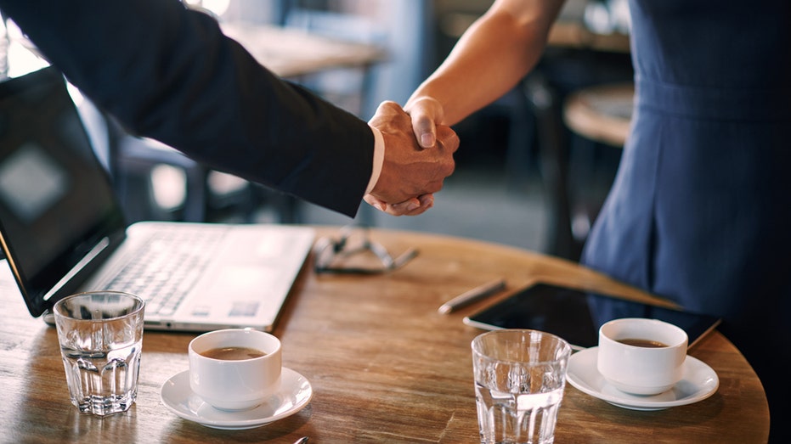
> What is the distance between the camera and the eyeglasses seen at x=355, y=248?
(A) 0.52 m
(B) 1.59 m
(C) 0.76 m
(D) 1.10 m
B
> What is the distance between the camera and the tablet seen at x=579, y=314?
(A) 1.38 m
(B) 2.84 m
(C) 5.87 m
A
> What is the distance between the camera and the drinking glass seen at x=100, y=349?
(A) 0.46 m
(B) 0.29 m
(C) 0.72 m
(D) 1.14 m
D
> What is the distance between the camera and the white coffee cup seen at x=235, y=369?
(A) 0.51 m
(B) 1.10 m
B
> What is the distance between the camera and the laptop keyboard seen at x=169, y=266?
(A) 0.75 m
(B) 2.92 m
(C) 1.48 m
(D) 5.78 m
C
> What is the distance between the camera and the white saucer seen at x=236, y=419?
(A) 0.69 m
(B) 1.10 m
B
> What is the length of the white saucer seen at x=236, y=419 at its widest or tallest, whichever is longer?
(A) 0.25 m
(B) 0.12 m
B
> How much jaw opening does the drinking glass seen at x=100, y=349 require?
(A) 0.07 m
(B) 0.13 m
A
